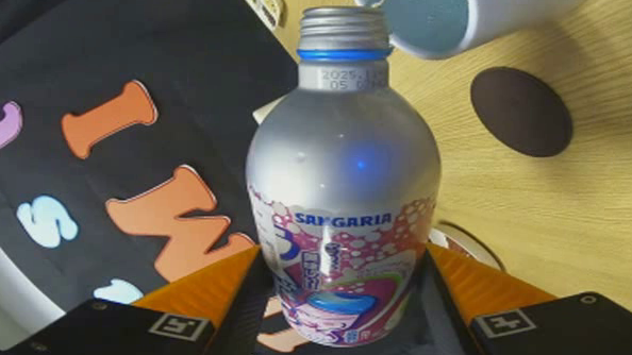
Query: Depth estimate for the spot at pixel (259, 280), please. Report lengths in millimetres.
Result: 130 mm
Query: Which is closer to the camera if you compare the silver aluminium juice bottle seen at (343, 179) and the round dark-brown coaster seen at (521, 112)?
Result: The silver aluminium juice bottle
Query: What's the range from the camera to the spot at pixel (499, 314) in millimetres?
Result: 78 mm
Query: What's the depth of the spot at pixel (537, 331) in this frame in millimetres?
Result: 66 mm
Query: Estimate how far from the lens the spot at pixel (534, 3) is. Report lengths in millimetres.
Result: 94 mm
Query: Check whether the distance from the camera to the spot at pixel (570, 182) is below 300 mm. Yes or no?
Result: Yes
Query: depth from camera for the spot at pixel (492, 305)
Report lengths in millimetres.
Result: 90 mm
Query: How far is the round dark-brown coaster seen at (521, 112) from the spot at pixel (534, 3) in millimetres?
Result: 129 mm
